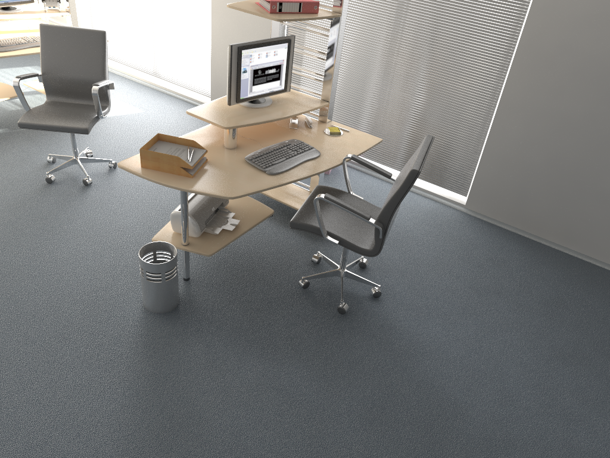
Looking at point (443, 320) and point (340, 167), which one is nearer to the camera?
point (443, 320)

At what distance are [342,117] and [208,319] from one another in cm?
245

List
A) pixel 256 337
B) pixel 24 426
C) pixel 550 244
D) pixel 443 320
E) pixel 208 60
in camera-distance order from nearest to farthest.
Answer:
pixel 24 426, pixel 256 337, pixel 443 320, pixel 550 244, pixel 208 60

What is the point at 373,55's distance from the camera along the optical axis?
14.2 ft

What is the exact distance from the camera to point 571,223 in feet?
13.0

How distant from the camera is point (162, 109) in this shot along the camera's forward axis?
17.8 ft

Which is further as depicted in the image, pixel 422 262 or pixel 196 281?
pixel 422 262

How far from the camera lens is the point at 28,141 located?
4.58 meters

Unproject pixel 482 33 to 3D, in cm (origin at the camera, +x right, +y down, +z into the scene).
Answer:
(128, -140, 379)

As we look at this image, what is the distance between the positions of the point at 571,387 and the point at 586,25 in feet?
7.34

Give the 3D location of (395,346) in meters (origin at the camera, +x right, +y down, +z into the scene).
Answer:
(0.52, 0.68, 3.05)

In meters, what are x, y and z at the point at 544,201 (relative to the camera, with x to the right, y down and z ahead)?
(1.81, -0.21, 4.00)

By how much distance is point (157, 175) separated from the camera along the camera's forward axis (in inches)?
115

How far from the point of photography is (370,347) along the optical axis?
9.93 ft

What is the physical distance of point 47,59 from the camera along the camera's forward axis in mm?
3973

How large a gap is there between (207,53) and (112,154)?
151cm

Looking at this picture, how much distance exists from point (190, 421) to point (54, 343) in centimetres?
90

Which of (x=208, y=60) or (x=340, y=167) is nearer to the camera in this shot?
(x=340, y=167)

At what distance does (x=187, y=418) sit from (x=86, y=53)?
9.40 ft

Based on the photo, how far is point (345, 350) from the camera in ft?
9.81

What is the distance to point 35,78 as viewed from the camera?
5.75 meters

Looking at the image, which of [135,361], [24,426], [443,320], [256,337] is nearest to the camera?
[24,426]

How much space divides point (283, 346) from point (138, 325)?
2.71 ft
